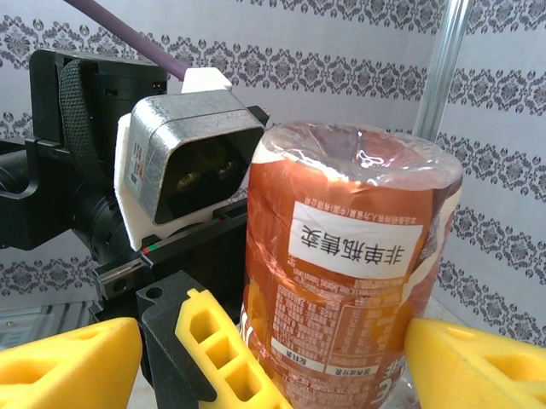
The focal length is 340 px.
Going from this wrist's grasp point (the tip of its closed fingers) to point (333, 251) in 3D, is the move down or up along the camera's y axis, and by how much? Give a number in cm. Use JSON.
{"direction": "up", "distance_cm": 2.5}

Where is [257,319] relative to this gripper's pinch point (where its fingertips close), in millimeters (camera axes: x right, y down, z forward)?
(-5, -2, 7)

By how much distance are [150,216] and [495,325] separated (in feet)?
2.48

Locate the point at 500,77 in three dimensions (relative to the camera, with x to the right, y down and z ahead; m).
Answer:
(0.426, -0.244, 0.622)

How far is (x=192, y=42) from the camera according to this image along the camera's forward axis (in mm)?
557

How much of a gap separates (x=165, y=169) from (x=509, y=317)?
0.74 meters

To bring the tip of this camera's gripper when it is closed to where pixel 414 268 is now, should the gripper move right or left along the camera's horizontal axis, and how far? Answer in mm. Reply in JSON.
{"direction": "right", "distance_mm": 33}

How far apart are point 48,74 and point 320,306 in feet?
0.62

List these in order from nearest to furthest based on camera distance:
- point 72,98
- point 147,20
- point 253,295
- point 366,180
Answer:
point 366,180
point 253,295
point 72,98
point 147,20

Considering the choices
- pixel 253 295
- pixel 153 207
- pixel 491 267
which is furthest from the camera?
pixel 491 267

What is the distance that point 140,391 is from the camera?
0.50 metres

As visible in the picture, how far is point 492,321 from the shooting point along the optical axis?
2.163ft

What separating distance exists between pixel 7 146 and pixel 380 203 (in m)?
0.27

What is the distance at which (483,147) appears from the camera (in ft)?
2.17

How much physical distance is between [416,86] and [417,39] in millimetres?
94

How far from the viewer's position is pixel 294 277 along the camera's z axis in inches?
3.33

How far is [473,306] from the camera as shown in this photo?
69.8cm

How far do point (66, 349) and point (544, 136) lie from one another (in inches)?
28.21

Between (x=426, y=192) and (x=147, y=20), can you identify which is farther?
(x=147, y=20)

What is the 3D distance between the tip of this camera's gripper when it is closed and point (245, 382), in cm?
2.3

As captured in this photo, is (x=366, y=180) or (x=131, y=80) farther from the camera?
(x=131, y=80)

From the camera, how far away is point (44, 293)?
63.5 cm

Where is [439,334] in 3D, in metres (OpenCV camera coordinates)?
(0.039, 0.030, 0.079)

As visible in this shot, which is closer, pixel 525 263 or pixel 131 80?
pixel 131 80

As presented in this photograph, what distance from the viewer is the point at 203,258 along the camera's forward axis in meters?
0.15

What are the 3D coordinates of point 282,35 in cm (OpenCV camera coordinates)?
(1.7, -31.1, 60.0)

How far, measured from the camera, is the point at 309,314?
0.09m
